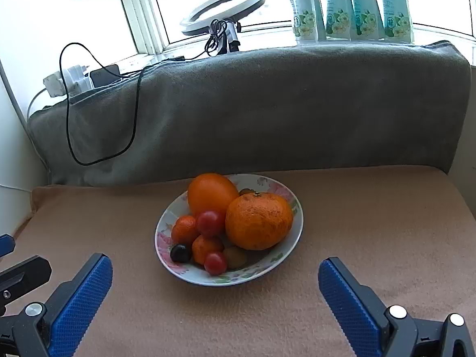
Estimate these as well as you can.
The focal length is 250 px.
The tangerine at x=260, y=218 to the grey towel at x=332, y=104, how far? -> 0.178 meters
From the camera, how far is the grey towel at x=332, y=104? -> 0.279 meters
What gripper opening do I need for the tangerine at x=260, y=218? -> 0.067 meters
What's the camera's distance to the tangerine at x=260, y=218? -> 0.228 meters
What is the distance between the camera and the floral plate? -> 0.246 meters
